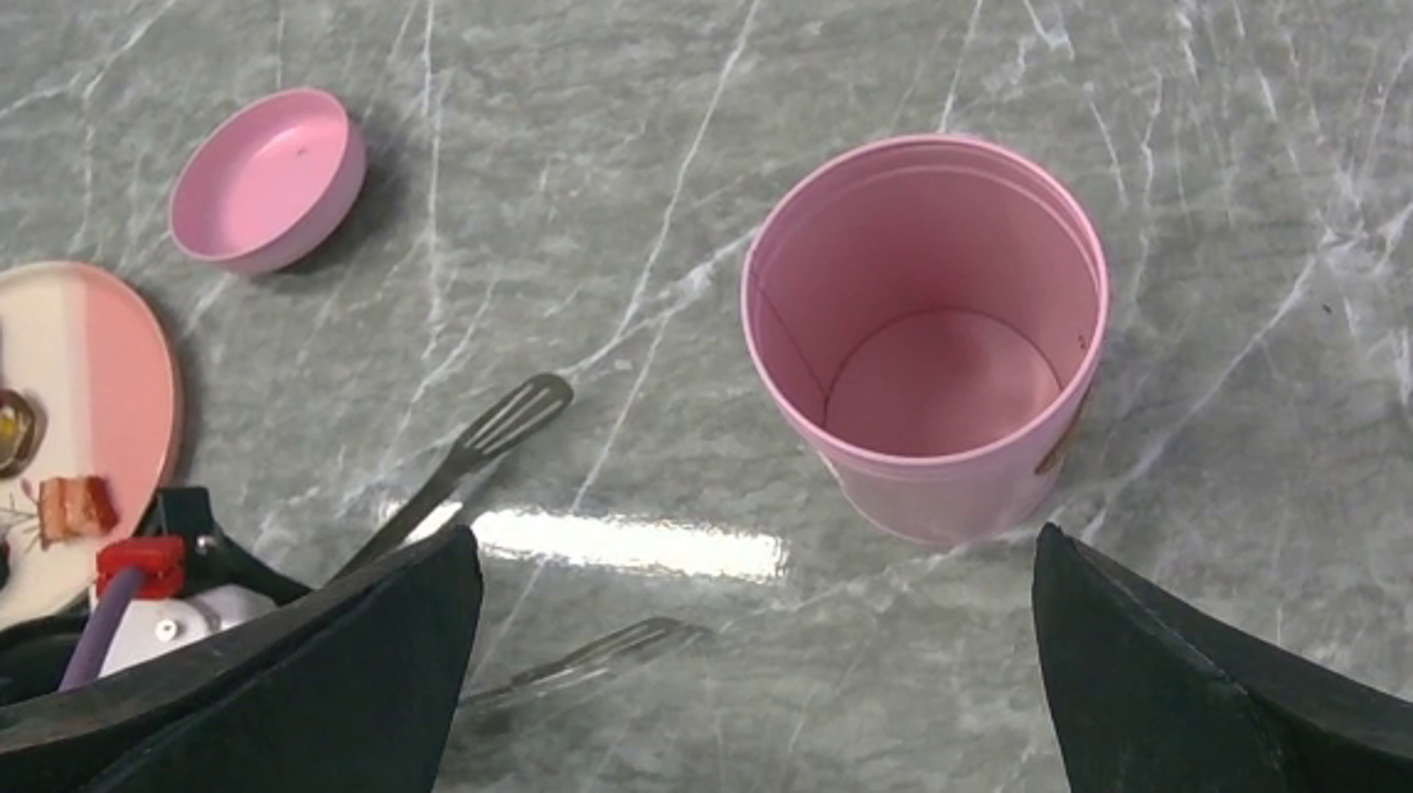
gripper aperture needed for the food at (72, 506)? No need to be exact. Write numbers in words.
Four centimetres
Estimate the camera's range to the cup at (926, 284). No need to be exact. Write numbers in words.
Forty centimetres
